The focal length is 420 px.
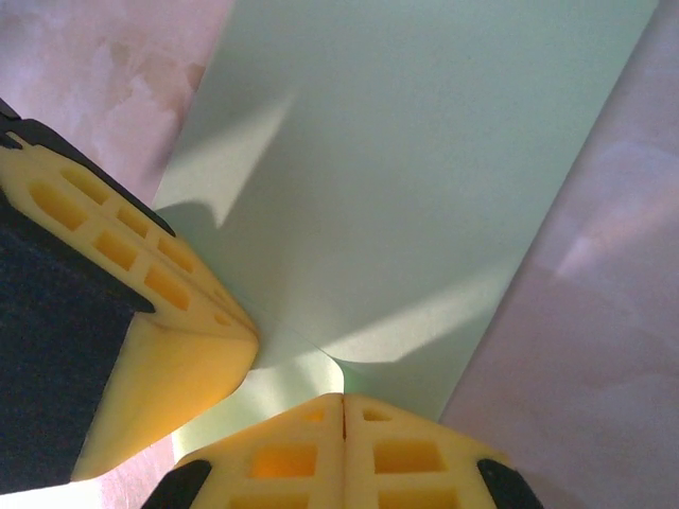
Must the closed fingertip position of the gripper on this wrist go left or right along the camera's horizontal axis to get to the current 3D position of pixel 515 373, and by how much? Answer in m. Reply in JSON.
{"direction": "right", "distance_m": 0.034}

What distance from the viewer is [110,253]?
7.7 centimetres

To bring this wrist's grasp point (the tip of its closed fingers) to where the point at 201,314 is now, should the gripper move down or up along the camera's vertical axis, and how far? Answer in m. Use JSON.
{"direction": "up", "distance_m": 0.024}

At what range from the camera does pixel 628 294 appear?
7.6 cm

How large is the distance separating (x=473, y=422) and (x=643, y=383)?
31 millimetres

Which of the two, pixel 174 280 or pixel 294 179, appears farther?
pixel 294 179

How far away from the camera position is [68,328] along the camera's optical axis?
0.203 ft

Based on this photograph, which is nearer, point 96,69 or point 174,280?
point 174,280

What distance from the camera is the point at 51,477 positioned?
7.0 cm

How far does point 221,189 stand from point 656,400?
4.21 inches

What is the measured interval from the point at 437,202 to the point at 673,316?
4.7 cm

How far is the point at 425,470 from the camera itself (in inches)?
2.84

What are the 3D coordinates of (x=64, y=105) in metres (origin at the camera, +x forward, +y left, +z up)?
(0.144, 0.096, 0.053)

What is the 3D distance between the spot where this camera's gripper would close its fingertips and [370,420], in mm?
15

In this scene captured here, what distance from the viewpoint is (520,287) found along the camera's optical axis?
83 millimetres

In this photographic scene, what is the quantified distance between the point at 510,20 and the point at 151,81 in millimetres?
103

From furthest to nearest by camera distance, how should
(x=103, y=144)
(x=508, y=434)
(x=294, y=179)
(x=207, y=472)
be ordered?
(x=103, y=144)
(x=294, y=179)
(x=508, y=434)
(x=207, y=472)

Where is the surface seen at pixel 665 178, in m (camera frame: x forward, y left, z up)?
(0.075, -0.059, 0.015)

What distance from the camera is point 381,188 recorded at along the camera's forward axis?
0.096m

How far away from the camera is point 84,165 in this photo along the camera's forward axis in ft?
0.310

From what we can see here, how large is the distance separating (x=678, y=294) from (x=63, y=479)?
112 mm

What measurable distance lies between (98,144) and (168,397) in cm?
9.8

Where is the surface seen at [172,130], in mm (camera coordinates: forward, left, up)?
(123, 49, 38)

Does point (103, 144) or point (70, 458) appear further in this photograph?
point (103, 144)

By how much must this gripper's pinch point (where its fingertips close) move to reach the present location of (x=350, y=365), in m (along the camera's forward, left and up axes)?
(0.002, -0.002, 0.011)

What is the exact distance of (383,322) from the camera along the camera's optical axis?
9.3 cm

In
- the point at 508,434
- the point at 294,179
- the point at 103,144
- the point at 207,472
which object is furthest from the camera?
the point at 103,144
